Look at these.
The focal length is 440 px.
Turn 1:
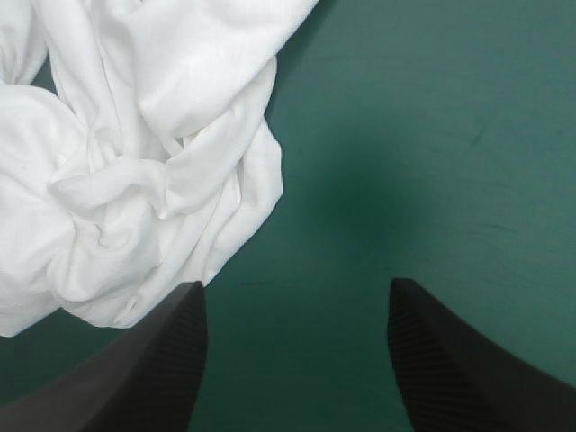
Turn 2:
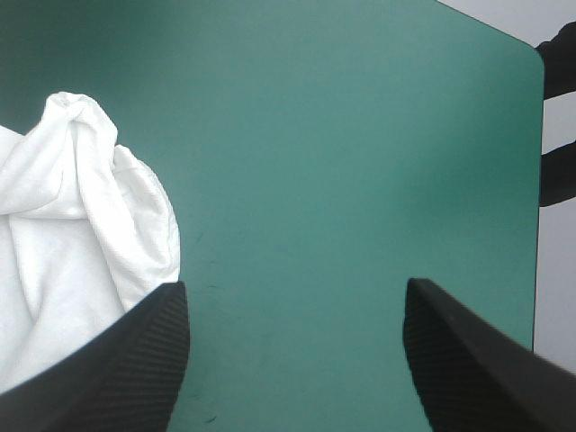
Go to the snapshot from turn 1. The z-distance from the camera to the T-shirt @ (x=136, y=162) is 0.22 metres.
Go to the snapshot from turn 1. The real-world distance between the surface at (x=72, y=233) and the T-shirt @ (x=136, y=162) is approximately 0.05 metres.
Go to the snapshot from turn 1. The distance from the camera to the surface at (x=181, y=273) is 0.25 metres.
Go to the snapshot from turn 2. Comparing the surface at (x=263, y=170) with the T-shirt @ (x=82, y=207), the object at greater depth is the surface at (x=263, y=170).
